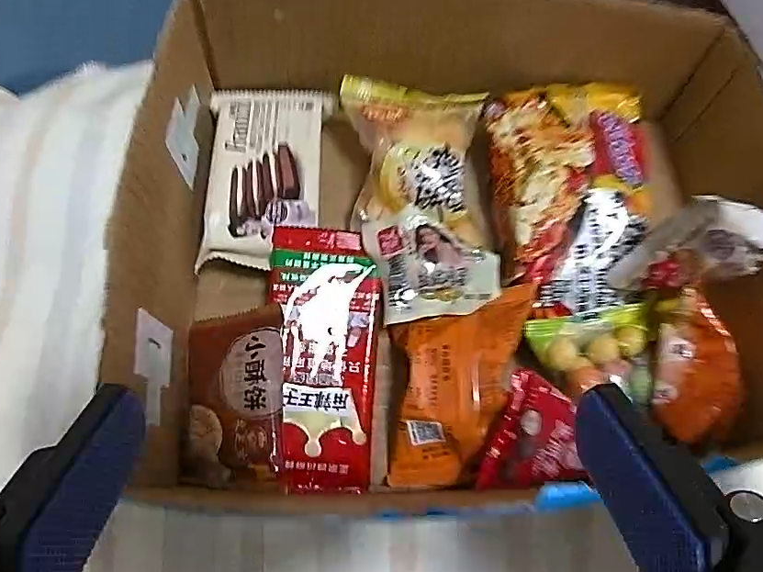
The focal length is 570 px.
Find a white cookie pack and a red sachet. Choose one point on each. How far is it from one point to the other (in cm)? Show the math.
White cookie pack: pixel (267, 173), depth: about 30.7 cm
Red sachet: pixel (327, 366), depth: about 27.1 cm
Difference across the image: about 10.3 cm
Depth difference = 30.7 - 27.1 = 3.6 cm
Total distance = sqrt(difference across the image^2 + depth difference^2) = sqrt(10.3^2 + 3.6^2) = 10.9 cm
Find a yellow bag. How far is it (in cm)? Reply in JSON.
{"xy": [428, 164], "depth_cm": 30.0}
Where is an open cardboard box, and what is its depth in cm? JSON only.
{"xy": [446, 27], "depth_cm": 30.0}
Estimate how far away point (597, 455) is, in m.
0.100
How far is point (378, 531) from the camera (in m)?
0.260
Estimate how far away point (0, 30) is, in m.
0.857
